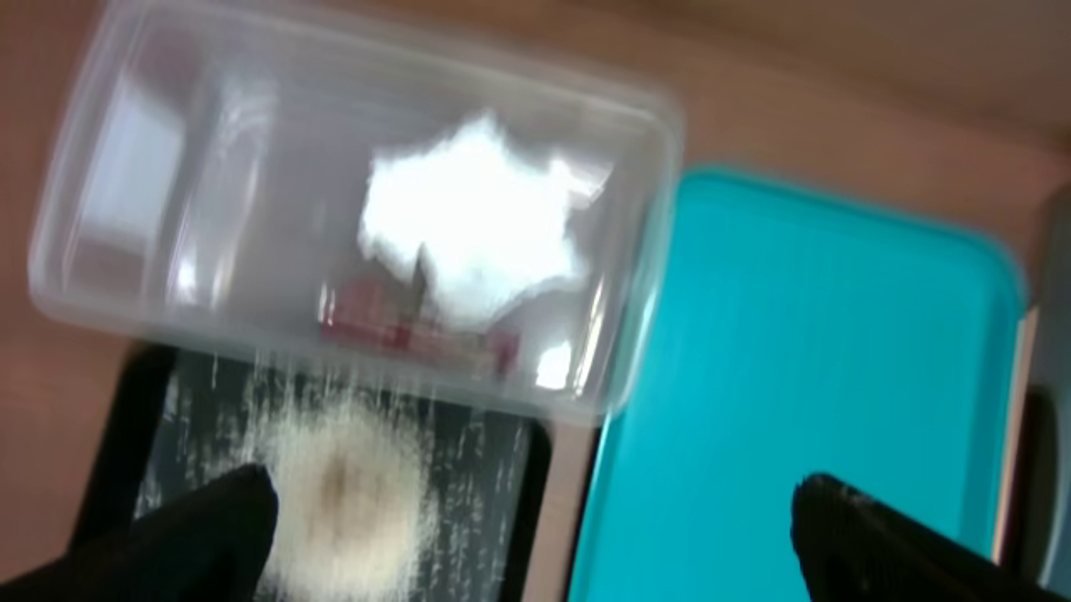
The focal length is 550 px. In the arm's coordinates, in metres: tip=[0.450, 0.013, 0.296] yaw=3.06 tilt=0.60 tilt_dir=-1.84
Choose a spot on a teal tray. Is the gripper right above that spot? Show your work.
Teal tray: pixel (830, 348)
Spot straight below the gripper: (483, 406)
Error right in the image ≈ 0.263 m
Error up in the image ≈ 0.044 m
Image right, in the arm's axes = (cos(yaw), sin(yaw)) = (cos(3.06), sin(3.06)) = (-0.997, 0.082)
Image up, in the arm's axes = (-sin(yaw), cos(yaw)) = (-0.082, -0.997)
Move = error right · image right + error up · image up = 0.263 · (-0.997, 0.082) + 0.044 · (-0.082, -0.997) = (-0.266, -0.022) m
Goal = tip + move = (0.450, 0.013) + (-0.266, -0.022) = (0.184, -0.009) m
Distance to move = √((-0.266)² + (-0.022)²) = 0.267 m
Lined up (within 0.02 m)? 0.267 ≥ 0.02, so no
